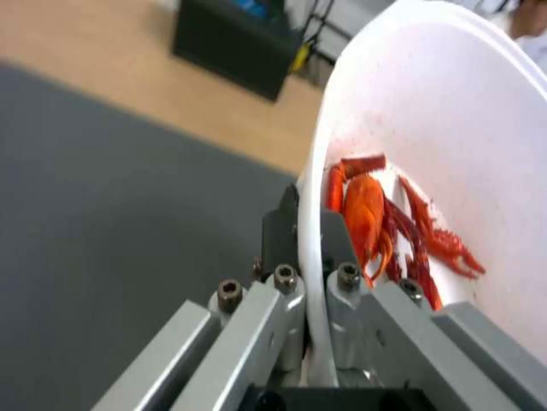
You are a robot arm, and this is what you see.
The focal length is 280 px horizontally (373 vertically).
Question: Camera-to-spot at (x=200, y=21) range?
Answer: 43.0 centimeters

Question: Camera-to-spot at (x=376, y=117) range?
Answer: 21.1 centimeters

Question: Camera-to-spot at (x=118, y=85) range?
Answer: 39.1 centimeters

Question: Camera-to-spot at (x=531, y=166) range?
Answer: 20.3 centimeters

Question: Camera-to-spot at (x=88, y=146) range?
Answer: 32.2 centimeters

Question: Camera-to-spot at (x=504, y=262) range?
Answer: 21.7 centimeters

